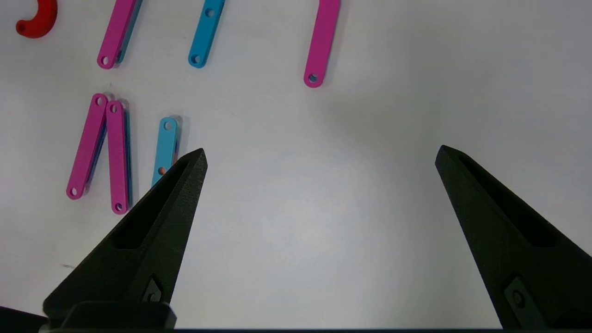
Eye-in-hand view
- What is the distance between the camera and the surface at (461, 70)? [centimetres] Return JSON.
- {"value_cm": 28.4}
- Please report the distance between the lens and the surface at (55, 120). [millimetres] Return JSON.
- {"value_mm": 362}
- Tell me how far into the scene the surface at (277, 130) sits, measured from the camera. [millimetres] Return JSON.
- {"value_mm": 316}
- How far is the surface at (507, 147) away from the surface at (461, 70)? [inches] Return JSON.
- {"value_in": 3.3}
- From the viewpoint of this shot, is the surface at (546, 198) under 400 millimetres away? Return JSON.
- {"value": true}
